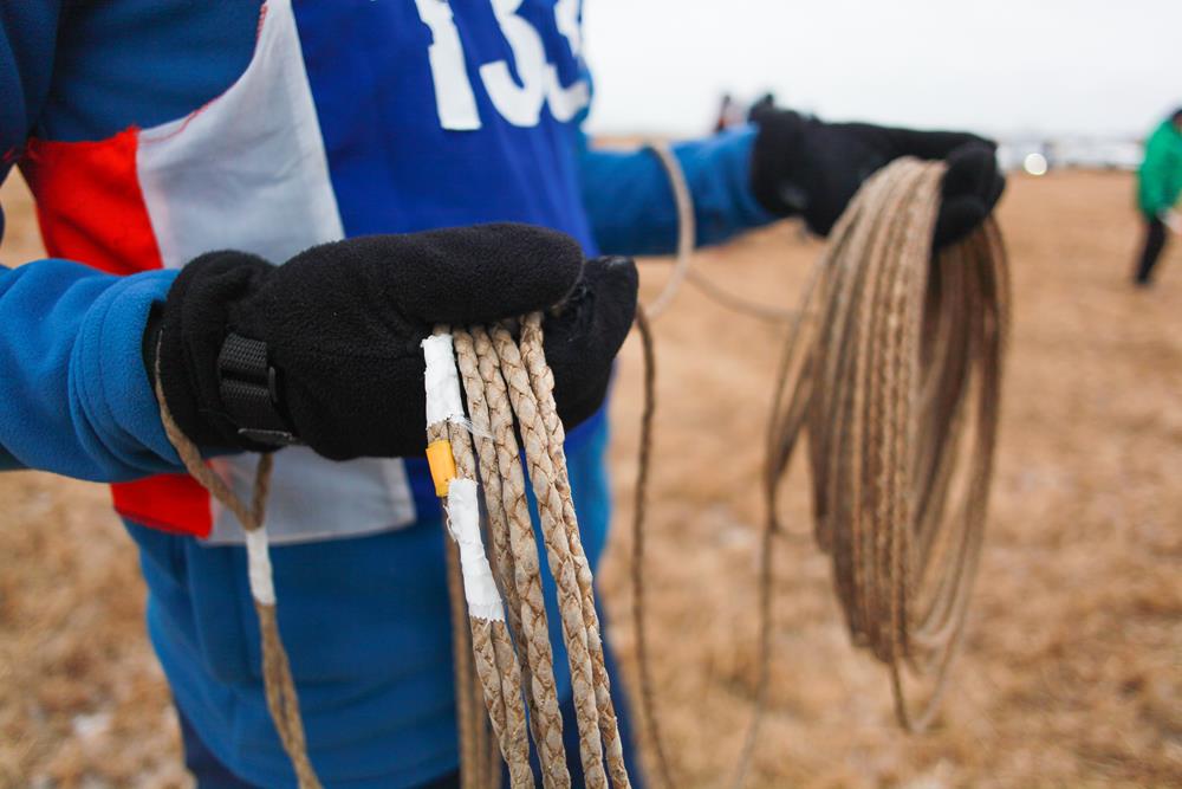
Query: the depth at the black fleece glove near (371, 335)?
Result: 12.8 in
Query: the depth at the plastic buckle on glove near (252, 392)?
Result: 13.2 in
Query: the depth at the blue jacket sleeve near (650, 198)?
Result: 26.4 in
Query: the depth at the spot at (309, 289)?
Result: 12.8 in
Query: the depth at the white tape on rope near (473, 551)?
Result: 12.1 in
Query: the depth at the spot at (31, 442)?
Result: 13.9 in
